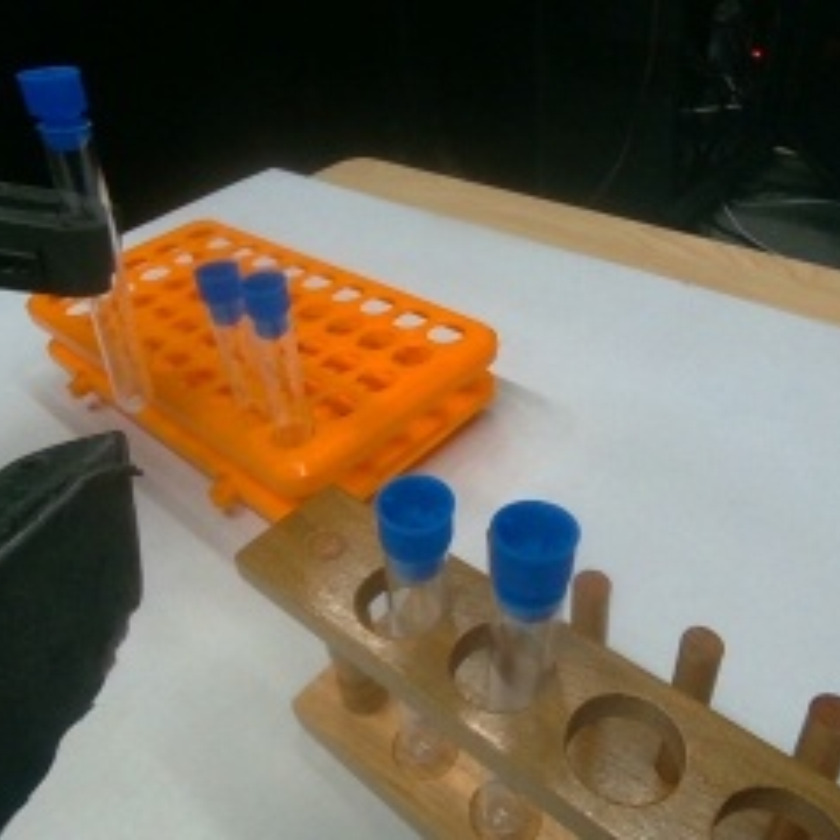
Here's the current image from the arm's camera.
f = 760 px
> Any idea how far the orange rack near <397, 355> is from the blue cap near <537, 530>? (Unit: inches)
Best guess: 7.8 in.
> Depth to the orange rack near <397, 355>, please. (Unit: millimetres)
Looks like 336 mm.
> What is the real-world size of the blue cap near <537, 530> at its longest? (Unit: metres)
Best guess, 0.022 m.
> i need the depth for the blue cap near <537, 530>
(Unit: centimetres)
About 14.6 cm from the camera.
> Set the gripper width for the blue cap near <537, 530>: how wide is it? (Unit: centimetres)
1.4 cm, roughly.
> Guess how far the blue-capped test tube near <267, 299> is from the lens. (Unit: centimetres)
25.1 cm from the camera.
